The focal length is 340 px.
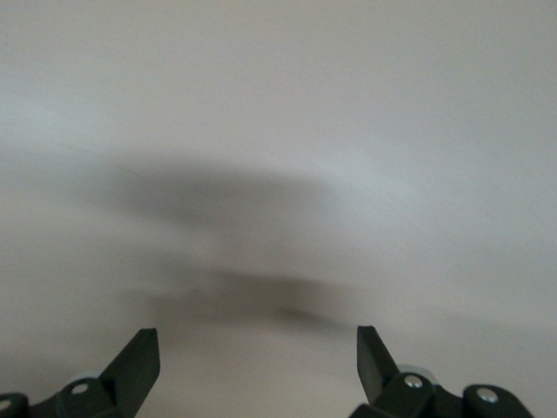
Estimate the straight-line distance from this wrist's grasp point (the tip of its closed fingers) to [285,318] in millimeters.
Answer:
58

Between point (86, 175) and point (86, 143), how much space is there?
0.021 meters

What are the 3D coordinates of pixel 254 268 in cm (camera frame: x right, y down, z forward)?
(-1.7, 3.8, 21.8)

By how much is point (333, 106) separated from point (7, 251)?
23.6 centimetres

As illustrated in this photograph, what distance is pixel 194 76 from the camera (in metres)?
0.210

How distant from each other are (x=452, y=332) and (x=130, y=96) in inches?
10.11

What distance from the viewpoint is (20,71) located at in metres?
0.215

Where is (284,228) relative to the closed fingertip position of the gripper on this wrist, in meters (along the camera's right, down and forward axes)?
(0.013, -0.048, 0.051)

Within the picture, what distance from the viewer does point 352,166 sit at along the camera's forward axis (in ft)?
0.691

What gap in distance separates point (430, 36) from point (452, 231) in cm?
12.1

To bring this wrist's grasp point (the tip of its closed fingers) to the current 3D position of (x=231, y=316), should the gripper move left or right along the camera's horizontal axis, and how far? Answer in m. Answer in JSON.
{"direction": "left", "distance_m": 0.022}

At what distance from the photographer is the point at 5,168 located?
220mm

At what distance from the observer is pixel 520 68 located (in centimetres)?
20.3

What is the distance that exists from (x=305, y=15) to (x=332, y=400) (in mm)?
247

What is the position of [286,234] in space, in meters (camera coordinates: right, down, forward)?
(0.004, 0.015, 0.215)

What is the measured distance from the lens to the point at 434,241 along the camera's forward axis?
212mm

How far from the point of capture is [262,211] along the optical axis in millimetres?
215

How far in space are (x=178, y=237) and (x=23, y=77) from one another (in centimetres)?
14.3

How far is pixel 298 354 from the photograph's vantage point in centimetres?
22.1

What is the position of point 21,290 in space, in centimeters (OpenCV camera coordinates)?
(-17.5, 5.4, 22.5)

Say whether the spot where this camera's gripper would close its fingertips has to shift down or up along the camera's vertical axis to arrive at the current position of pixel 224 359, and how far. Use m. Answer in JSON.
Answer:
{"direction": "down", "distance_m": 0.039}

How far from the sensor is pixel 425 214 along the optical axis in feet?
0.692
